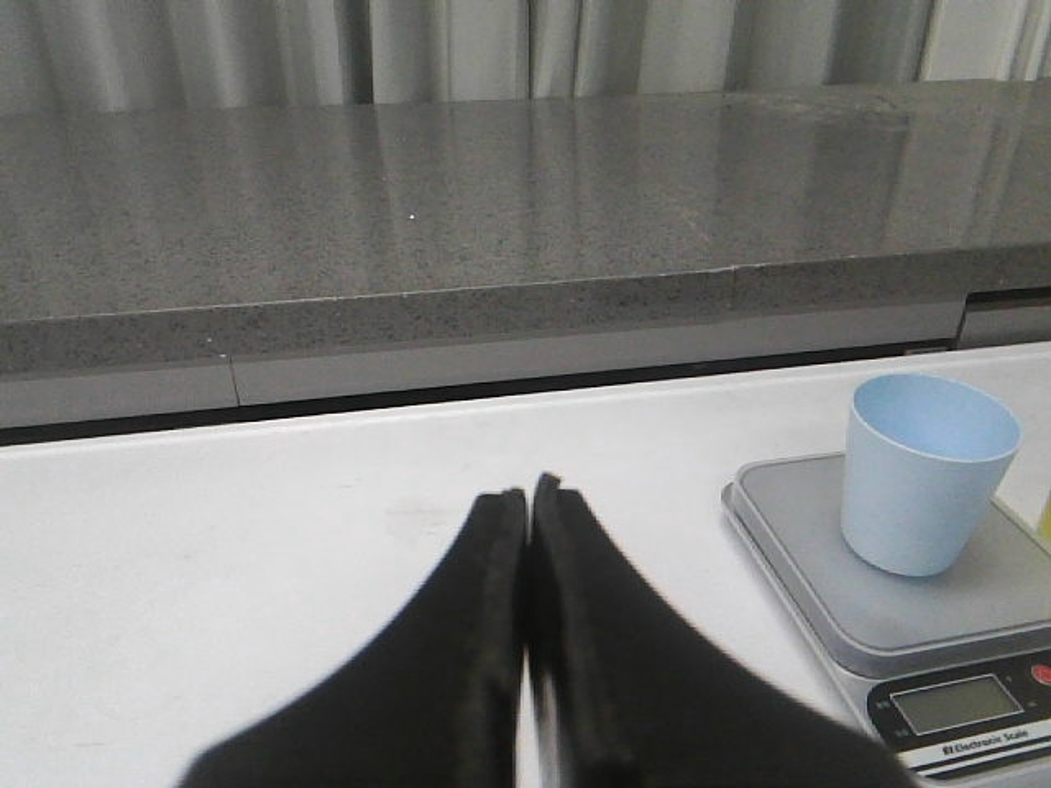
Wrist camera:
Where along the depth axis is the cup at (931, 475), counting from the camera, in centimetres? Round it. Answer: Roughly 37 centimetres from the viewpoint.
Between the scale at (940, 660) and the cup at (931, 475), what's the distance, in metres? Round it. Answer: Roughly 0.09 metres in a straight line.
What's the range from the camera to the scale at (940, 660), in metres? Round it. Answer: Somewhere near 0.37 metres.
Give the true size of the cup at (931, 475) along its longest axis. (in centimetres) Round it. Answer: Approximately 10 centimetres.
